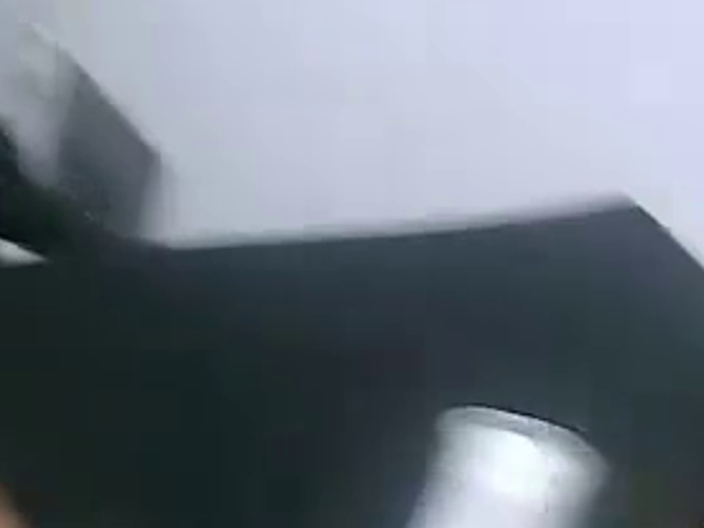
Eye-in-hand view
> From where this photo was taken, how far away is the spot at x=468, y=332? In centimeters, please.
Approximately 62.3 centimeters.
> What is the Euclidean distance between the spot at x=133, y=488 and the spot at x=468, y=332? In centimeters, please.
Looks like 22.8 centimeters.
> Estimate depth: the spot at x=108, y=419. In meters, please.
Estimated at 0.490 meters.
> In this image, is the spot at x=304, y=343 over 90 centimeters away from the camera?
No.
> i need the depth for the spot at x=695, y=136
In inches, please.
It's roughly 30.7 inches from the lens.
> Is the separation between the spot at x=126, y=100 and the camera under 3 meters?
Yes.
